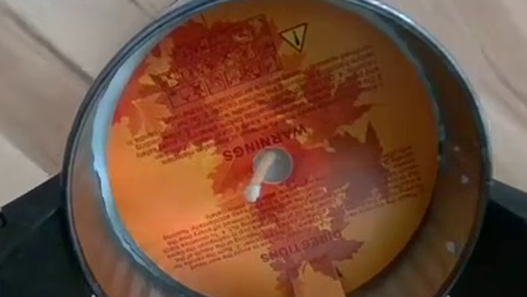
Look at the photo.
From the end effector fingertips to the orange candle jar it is 2.1 cm.
